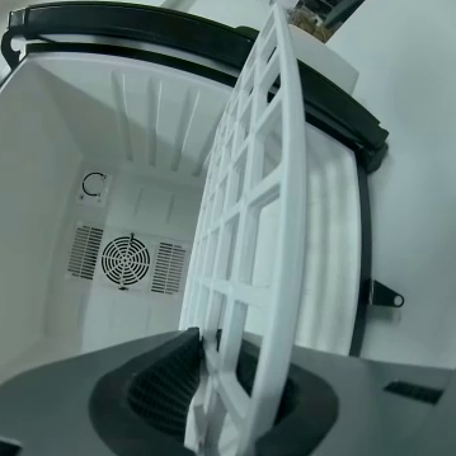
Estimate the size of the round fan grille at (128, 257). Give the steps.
Physical size ~ 8.5 cm
Edges: (108, 277), (143, 243)
Size in pixels = sqrt((143 - 108)**2 + (277 - 243)**2) = 49 px
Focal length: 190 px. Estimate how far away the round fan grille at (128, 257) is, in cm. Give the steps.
Distance = focal length * physical size / size in pixels = 190 * 8.5 / 49 = 33.0 cm
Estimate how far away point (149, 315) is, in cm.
31.2
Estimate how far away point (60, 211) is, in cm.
28.4
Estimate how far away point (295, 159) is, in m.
0.062
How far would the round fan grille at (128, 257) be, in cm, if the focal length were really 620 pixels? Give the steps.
Distance = focal length * physical size / size in pixels = 620 * 8.5 / 49 = 107.6 cm
